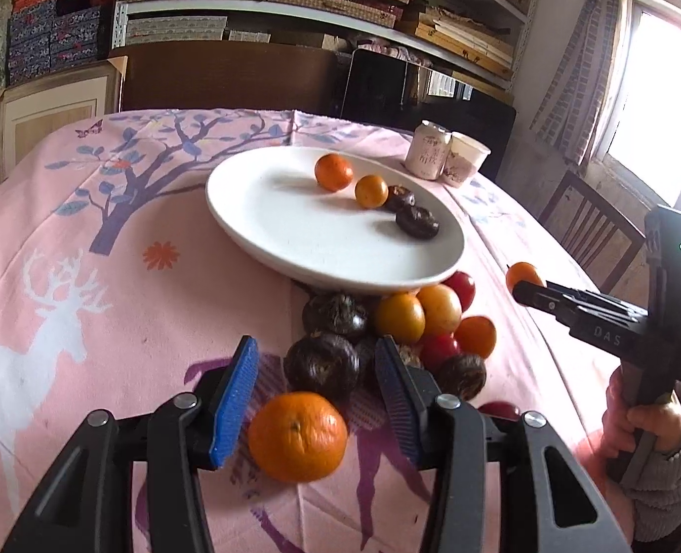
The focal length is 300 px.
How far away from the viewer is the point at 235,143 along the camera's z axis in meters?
0.41

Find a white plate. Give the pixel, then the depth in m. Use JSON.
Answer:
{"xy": [270, 220], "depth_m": 0.271}

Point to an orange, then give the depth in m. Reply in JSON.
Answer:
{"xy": [299, 436], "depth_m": 0.117}

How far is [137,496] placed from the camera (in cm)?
9.5

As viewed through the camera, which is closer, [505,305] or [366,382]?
[366,382]

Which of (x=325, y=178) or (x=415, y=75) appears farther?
(x=415, y=75)

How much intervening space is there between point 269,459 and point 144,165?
1.192ft

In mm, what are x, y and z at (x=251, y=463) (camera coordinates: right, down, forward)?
(-44, 98, 132)

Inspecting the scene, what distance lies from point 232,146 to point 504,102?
1.48 meters

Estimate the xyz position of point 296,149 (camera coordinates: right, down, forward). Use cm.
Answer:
(-5.5, -16.1, 36.0)

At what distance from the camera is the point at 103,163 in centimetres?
29.2

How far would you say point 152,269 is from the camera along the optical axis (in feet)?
0.66

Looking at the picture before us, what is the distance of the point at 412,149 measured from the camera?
46.9 centimetres

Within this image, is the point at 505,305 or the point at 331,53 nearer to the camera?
the point at 505,305

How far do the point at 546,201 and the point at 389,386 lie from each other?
165.4cm

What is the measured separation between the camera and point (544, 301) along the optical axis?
7.52 inches

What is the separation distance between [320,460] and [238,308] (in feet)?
0.40

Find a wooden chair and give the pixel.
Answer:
[586, 225]

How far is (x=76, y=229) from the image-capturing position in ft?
0.66

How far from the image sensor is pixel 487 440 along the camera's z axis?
0.07m
